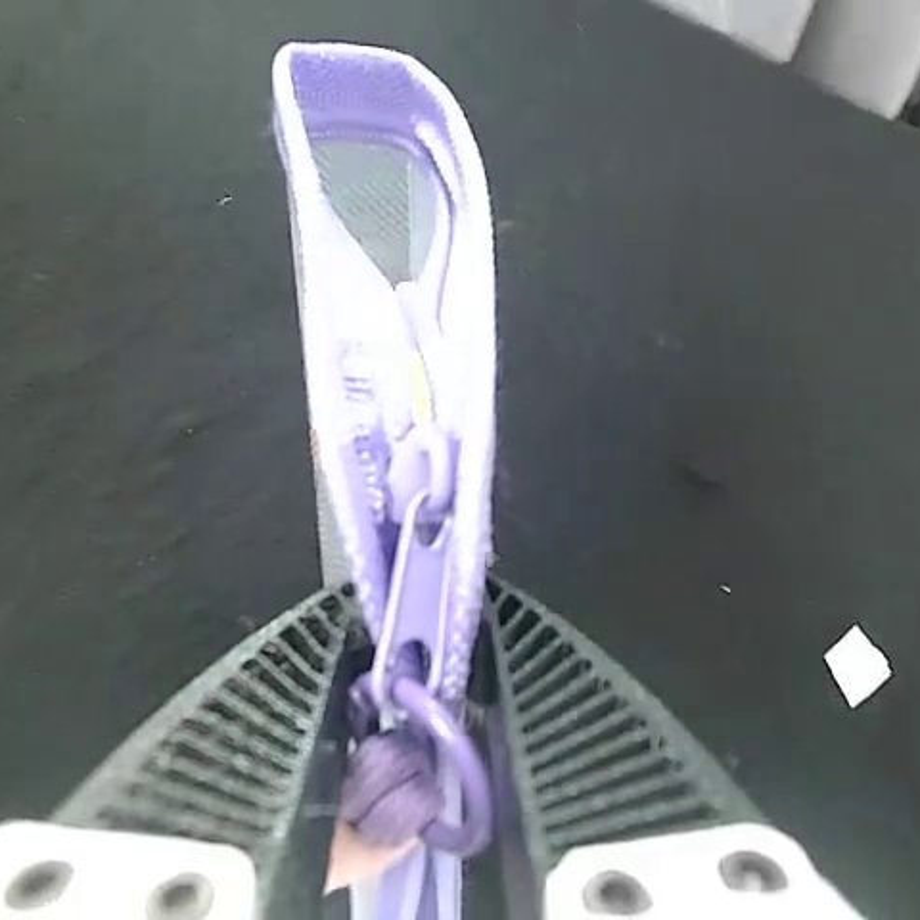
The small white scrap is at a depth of 35 centimeters.
